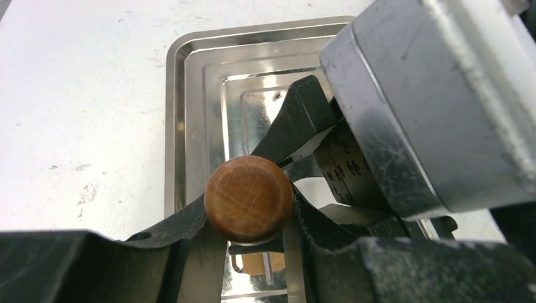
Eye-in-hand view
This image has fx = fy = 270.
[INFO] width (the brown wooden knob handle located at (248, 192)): 3 cm
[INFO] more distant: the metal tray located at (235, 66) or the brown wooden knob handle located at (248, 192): The metal tray
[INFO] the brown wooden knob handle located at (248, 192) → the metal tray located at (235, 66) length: 29 cm
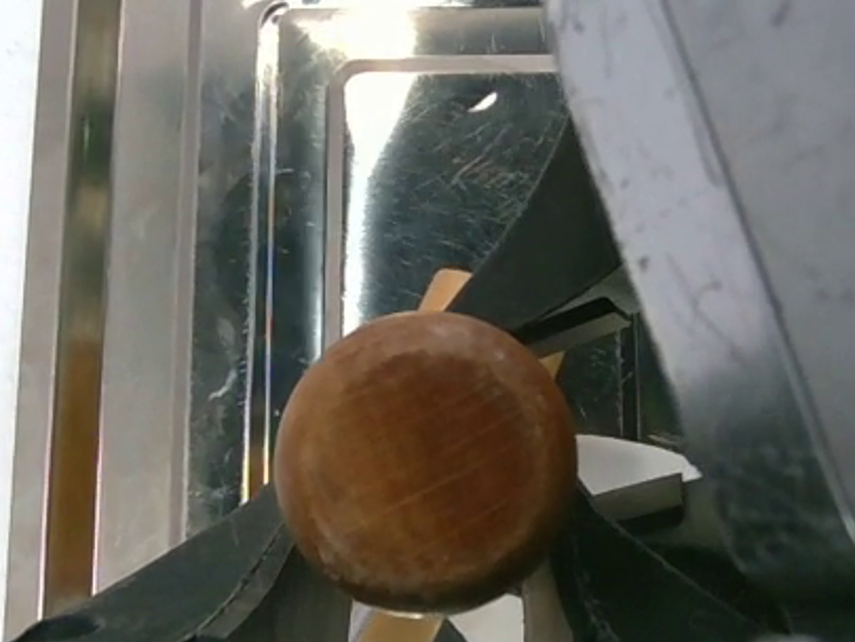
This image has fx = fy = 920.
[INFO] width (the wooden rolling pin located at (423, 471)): 3 cm
